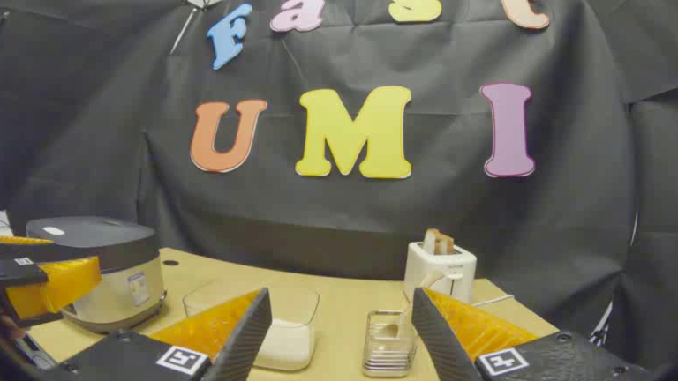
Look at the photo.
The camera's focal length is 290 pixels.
Q: Is the spot at 284,332 at a shallower depth than the spot at 258,127?
A: Yep
Q: Range to the spot at 293,235? Roughly is fine.
A: 35 inches
Q: What's the length of the vector from the spot at 304,48 to the spot at 417,276? Roughly is fine.
A: 37 inches
